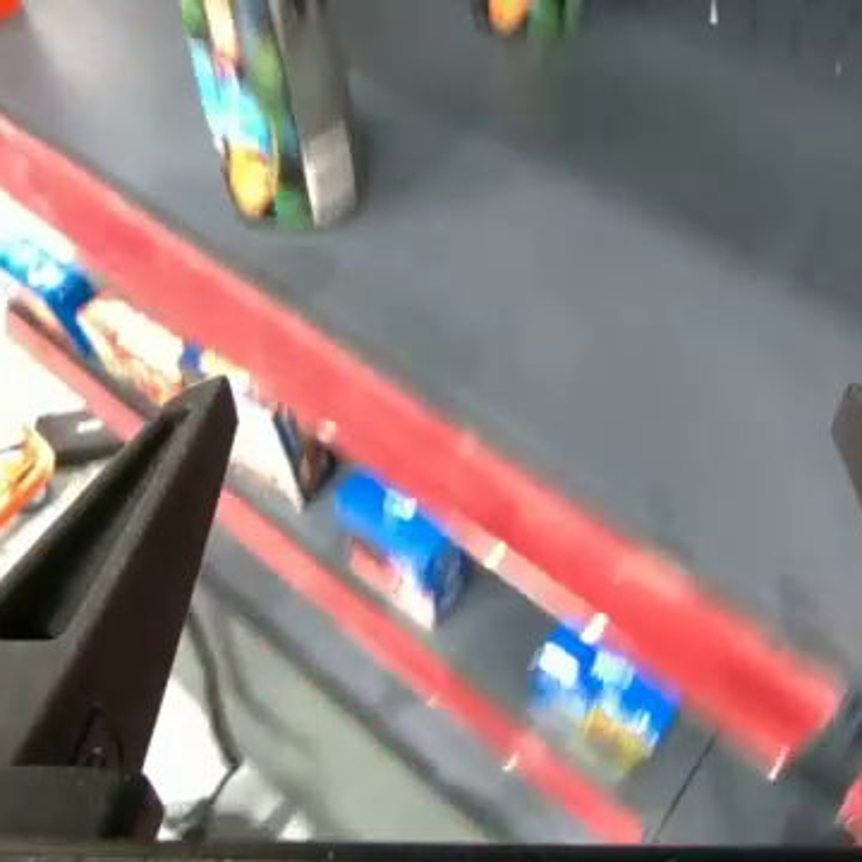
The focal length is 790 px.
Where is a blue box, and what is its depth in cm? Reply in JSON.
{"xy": [410, 563], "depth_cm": 53.4}
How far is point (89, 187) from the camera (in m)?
0.387
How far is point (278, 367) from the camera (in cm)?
34.8
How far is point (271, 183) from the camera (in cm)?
33.9
